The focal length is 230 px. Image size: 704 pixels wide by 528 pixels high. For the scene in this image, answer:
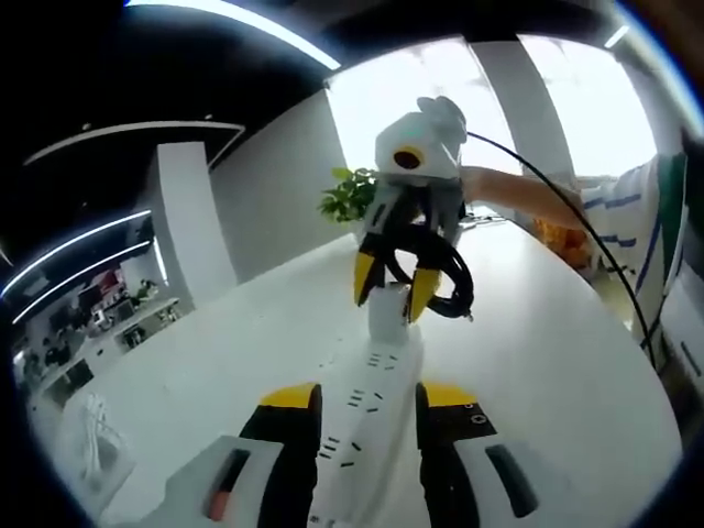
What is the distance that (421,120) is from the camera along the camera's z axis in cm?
17.1

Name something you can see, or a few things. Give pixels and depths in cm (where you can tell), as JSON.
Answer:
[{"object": "white power strip", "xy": [374, 385], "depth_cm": 20.0}, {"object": "green plant", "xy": [347, 198], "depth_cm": 91.0}, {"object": "coiled black cable", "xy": [449, 272]}, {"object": "white desk", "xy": [550, 363], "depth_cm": 14.1}]

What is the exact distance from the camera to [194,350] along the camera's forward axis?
0.37 metres

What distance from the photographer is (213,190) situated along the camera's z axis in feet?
9.44

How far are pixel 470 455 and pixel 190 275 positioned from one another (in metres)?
2.78

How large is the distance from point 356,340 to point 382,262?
0.11 metres

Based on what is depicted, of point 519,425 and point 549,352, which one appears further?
point 549,352

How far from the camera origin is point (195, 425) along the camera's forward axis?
16.7cm

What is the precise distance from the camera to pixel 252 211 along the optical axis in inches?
107.11

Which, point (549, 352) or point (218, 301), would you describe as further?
point (218, 301)

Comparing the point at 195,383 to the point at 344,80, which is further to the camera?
the point at 344,80

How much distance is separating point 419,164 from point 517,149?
2.25 m

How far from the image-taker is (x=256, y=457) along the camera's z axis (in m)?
0.05

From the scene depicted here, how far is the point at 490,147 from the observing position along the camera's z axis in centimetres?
166.8

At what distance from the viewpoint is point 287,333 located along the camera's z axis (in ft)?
1.17

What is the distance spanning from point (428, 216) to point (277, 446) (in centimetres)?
22.0

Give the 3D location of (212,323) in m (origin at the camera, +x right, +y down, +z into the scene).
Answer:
(-0.391, 0.130, 0.510)

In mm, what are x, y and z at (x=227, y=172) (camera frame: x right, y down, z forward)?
(-1923, -1470, 2675)
